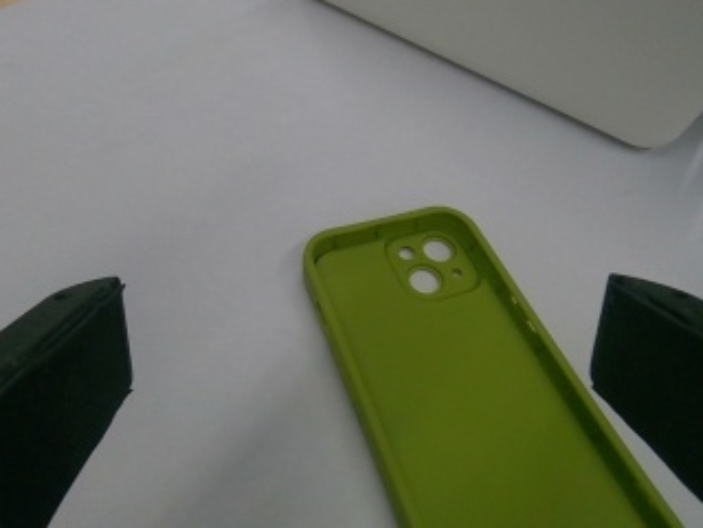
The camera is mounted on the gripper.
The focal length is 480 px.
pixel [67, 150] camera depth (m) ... 0.220
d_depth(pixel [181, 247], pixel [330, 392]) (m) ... 0.028
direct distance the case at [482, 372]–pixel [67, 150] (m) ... 0.213
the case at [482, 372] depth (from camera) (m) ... 0.178
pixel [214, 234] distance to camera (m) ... 0.201
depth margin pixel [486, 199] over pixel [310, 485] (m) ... 0.085
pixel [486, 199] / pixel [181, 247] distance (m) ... 0.143
